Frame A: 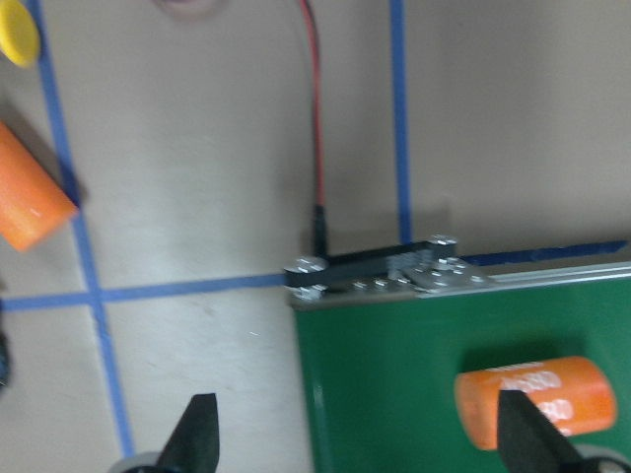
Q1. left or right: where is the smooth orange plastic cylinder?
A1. Left.

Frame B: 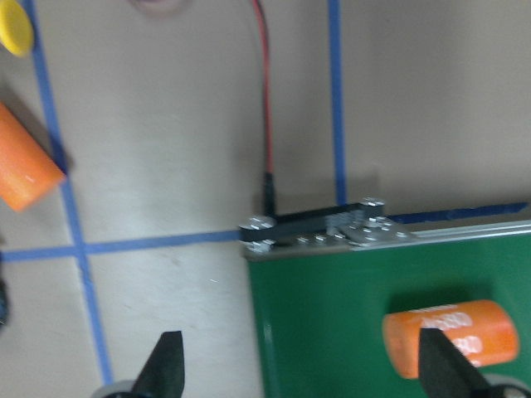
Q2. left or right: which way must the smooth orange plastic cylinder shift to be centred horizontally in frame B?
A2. Right.

